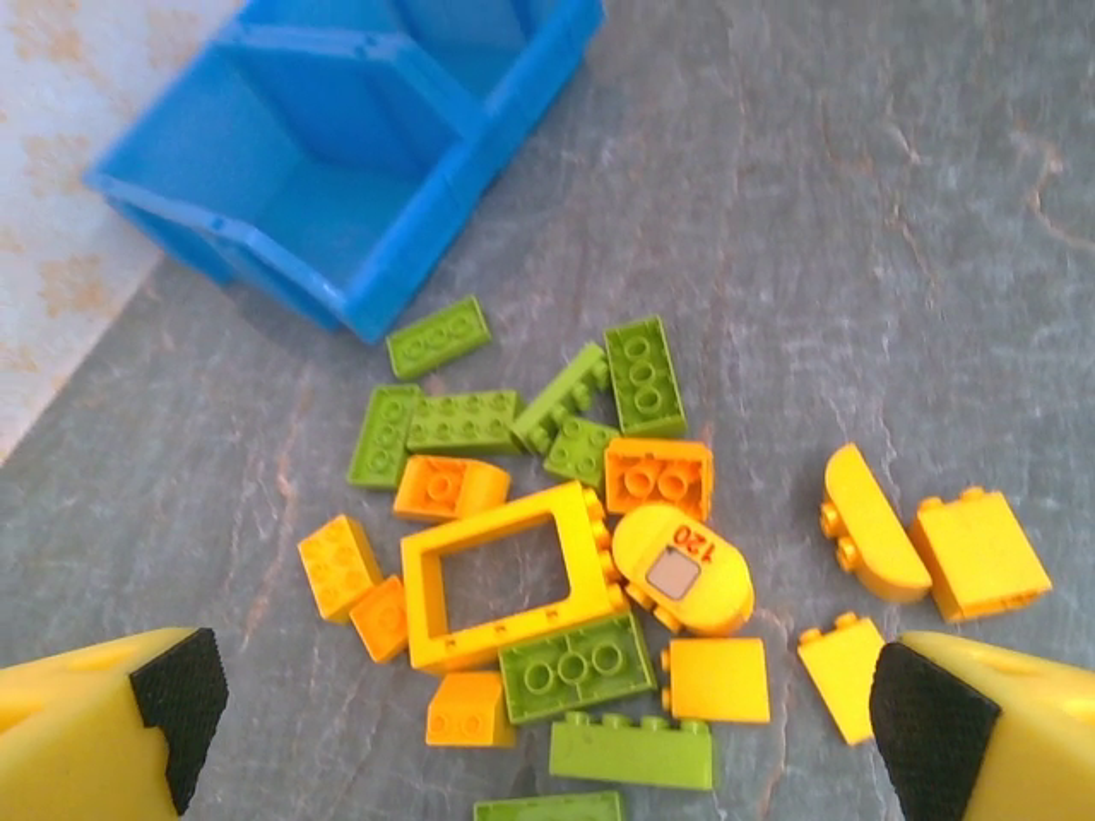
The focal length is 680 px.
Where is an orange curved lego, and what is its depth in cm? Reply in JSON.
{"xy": [681, 572], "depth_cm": 28.5}
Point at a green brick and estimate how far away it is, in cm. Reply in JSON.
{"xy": [450, 332], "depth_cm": 42.5}
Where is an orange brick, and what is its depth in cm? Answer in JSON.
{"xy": [647, 471], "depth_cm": 31.7}
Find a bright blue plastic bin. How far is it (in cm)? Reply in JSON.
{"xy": [329, 144], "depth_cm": 53.5}
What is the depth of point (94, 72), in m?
0.521
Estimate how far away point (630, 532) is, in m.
0.301
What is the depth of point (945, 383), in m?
0.317
